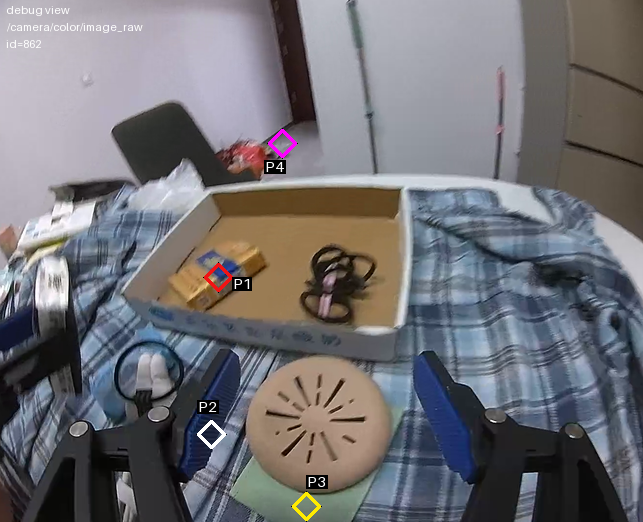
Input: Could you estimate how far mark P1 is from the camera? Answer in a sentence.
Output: Mark P1 lies at roughly 0.255 metres from the camera.
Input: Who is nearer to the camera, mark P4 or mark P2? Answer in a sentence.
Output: Of mark P4 and mark P2, the one in front from the camera's view is mark P2.
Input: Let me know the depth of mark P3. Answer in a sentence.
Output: Mark P3 sits 0.122 metres from the camera.
